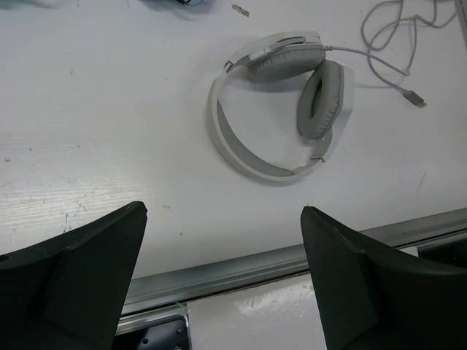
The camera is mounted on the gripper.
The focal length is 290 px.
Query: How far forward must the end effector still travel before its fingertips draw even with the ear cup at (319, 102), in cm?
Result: Approximately 26.3cm.
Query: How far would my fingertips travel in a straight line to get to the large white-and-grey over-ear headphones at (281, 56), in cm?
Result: Approximately 28.9cm.
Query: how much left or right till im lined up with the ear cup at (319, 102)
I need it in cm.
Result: Right: 12.8cm.
